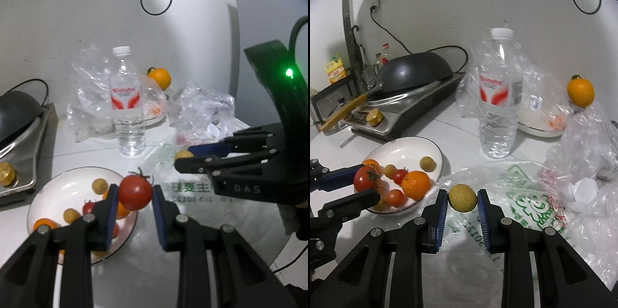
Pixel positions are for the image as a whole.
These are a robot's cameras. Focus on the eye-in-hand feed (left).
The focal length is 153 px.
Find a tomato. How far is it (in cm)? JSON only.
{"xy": [135, 193], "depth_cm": 10.8}
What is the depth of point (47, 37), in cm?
38.1
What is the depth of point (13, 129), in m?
0.288
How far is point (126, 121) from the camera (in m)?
0.292
